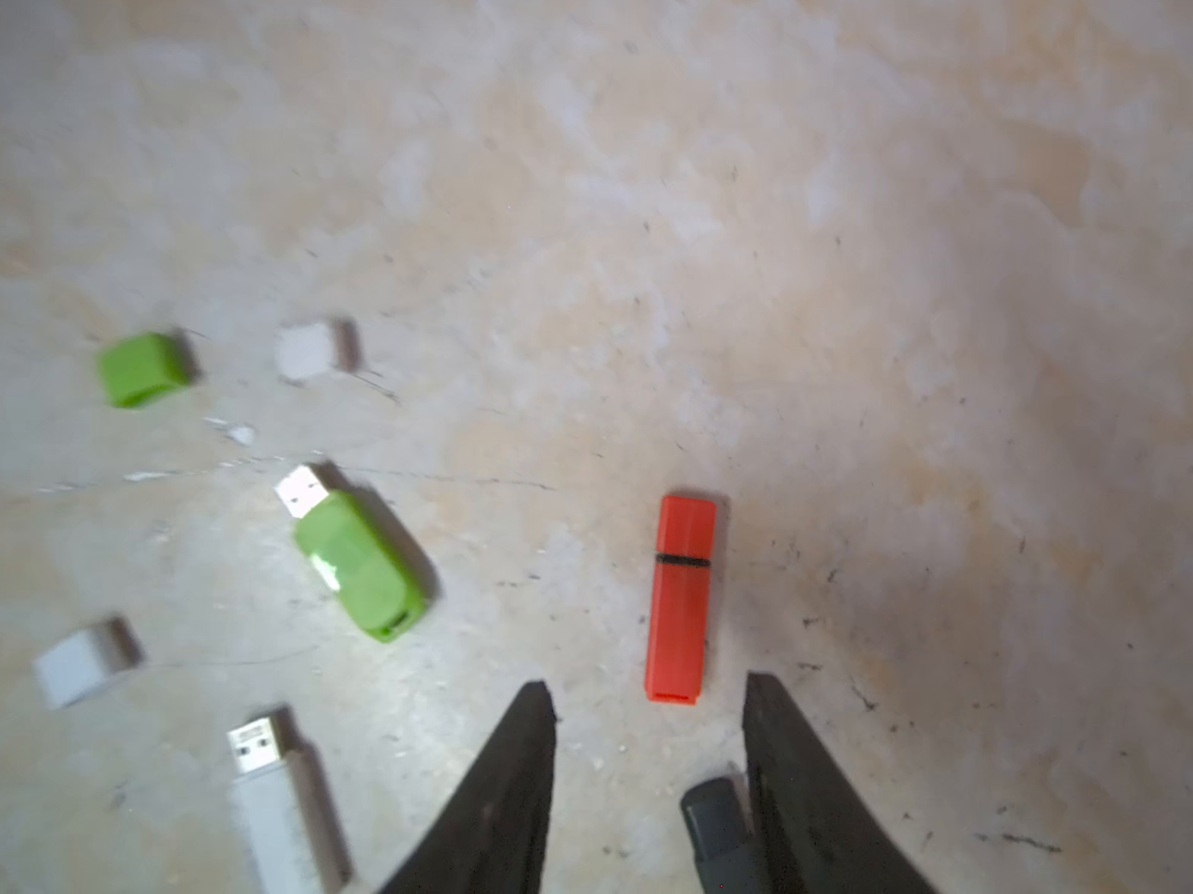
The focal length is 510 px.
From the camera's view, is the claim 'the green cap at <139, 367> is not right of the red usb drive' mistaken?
no
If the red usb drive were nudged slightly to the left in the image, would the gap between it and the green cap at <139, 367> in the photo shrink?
yes
